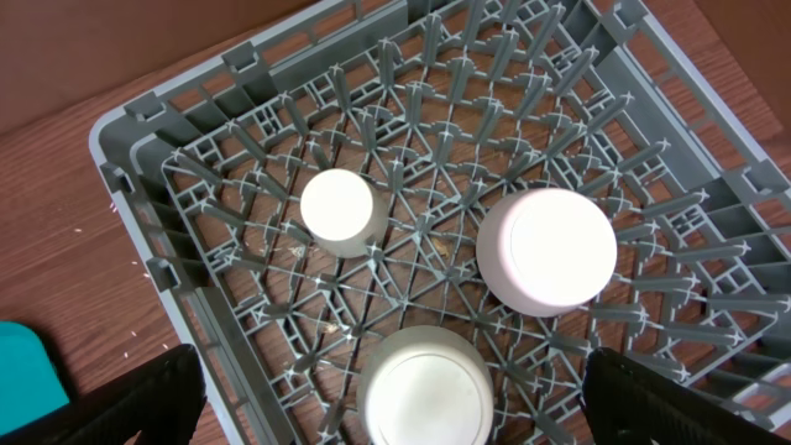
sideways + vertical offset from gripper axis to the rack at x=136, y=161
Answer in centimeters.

Left 25.1 cm / down 3.7 cm

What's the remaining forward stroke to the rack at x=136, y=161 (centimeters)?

30.3 cm

